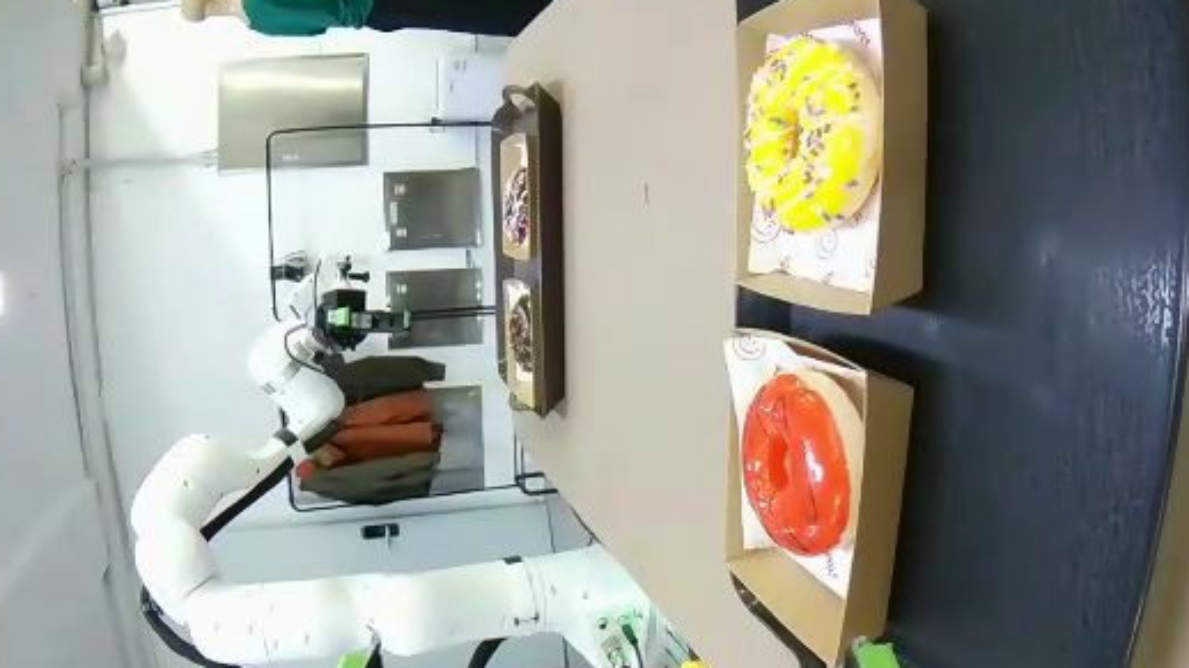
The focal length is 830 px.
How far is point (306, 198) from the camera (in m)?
4.08
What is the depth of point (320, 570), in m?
4.52
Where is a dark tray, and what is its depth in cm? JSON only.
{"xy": [1040, 340], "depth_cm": 27.9}
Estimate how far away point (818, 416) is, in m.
0.38
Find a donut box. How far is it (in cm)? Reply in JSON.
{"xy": [827, 597], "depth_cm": 39.8}
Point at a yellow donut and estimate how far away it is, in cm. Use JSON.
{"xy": [811, 138], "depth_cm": 35.5}
